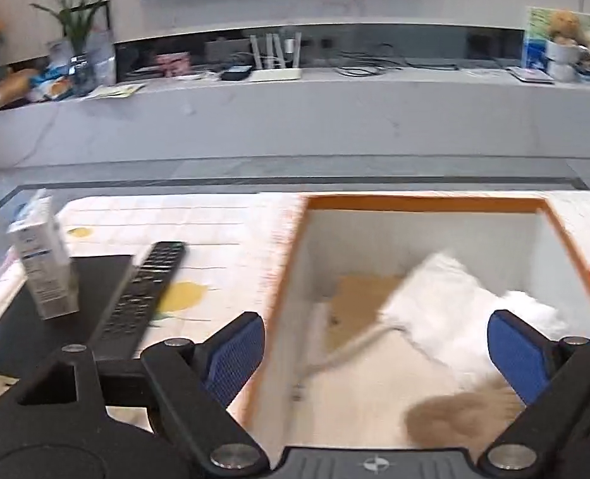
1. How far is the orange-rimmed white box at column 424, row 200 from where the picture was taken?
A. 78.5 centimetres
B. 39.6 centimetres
B.
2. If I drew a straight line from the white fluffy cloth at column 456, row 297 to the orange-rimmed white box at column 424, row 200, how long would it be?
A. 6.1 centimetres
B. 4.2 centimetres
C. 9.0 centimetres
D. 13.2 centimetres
C.
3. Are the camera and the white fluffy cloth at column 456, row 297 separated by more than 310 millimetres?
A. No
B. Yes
B.
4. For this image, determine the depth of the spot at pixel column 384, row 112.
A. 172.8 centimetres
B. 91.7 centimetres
A.
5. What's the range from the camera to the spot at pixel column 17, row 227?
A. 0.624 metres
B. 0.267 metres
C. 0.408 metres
C.
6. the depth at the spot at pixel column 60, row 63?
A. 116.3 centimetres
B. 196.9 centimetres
B.
